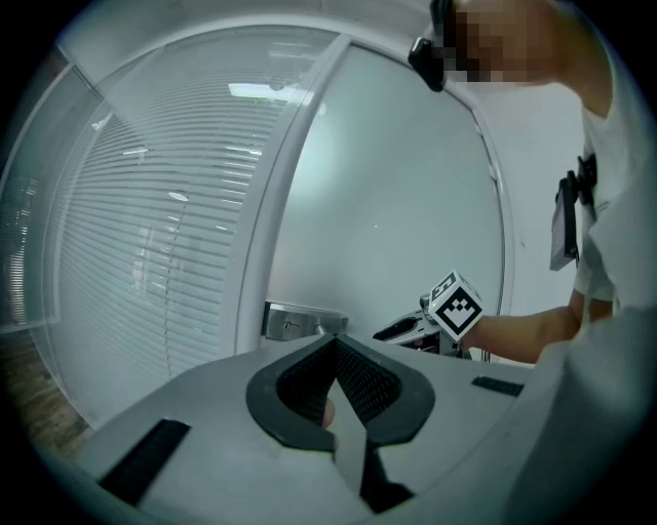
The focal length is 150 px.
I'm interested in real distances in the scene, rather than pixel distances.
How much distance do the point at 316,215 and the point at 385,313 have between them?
0.889 ft

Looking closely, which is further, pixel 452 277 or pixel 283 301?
pixel 283 301

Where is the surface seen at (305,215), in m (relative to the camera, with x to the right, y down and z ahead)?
(-0.048, -0.093, 0.311)

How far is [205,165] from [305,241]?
0.267 metres

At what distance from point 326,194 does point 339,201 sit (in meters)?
0.031

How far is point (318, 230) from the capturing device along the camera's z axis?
0.316m

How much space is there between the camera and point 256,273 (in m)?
0.244

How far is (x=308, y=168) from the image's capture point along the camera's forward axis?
0.314m

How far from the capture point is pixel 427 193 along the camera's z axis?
1.233 ft

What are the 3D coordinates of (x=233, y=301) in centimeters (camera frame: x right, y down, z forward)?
(-16.6, 7.2, 24.1)

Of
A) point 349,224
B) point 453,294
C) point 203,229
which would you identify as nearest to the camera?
point 453,294

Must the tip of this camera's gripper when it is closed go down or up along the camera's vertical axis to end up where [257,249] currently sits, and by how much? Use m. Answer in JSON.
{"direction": "up", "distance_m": 0.072}

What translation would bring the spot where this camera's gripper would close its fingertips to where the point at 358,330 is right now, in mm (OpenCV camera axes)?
(60, 106, 221)

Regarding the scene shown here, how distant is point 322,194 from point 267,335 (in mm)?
317

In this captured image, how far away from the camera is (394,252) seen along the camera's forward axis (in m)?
0.349

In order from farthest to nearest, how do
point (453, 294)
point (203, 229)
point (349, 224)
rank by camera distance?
point (349, 224) > point (203, 229) > point (453, 294)

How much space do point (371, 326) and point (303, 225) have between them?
27.2 centimetres

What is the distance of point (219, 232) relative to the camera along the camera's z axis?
0.243 m

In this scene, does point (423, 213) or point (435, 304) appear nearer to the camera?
point (435, 304)

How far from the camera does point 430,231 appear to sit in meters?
0.373

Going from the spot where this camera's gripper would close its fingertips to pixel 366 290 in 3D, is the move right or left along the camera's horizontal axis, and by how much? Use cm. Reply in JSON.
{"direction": "right", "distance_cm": 7.7}

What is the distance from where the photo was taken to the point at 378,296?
1.114 ft

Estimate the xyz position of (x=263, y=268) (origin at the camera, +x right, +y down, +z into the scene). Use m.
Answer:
(-0.110, 0.013, 0.249)

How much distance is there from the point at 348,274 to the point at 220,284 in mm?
250

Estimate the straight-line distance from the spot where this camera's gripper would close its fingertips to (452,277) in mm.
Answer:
206

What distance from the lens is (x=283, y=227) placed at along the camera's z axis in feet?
0.990

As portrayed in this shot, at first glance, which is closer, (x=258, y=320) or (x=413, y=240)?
(x=258, y=320)
